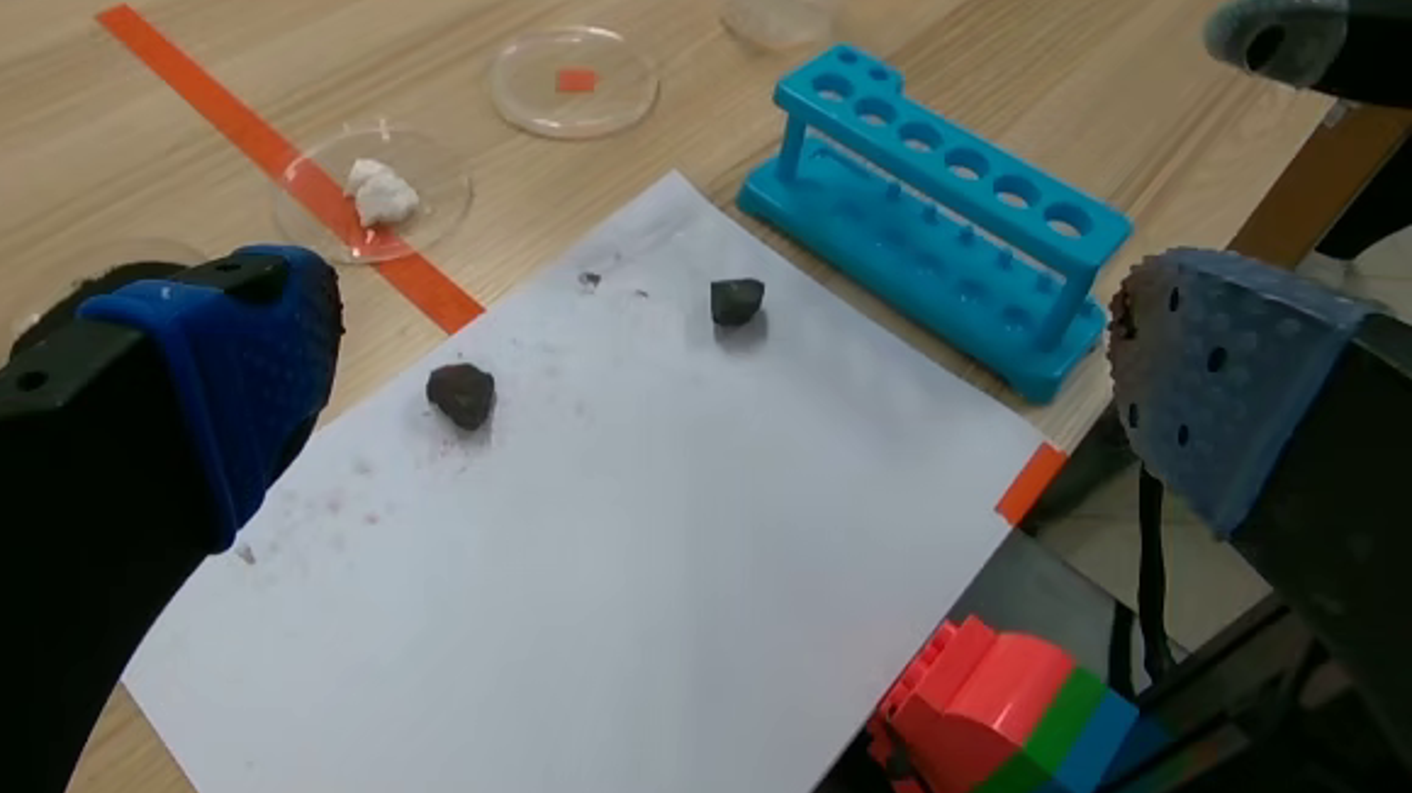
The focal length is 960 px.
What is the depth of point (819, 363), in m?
0.397
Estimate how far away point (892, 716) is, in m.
0.300
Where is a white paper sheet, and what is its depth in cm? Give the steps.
Position in the image: (658, 543)
Edge pixels: (343, 417), (819, 779)
Apparent size = √((819 − 343)² + (779 − 417)²) = 598 px
Actual size ≈ 21.1 cm
Depth = focal length × actual size ÷ apparent size = 960 × 21.1 ÷ 598 = 33.9 cm
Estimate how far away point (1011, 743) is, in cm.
25.9
